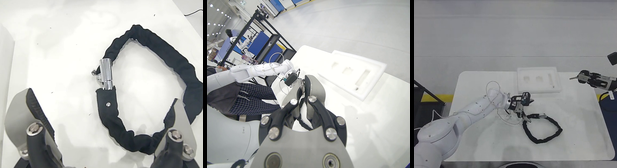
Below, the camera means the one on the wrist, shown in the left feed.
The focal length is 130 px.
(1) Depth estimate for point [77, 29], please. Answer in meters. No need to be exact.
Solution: About 0.31 meters
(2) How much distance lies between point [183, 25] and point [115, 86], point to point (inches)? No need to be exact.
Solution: About 10 inches
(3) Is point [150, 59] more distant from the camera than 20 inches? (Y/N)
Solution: N
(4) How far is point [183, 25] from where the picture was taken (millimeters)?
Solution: About 311 millimeters
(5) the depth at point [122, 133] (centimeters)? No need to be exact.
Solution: About 16 centimeters
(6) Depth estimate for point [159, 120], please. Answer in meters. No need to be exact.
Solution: About 0.19 meters
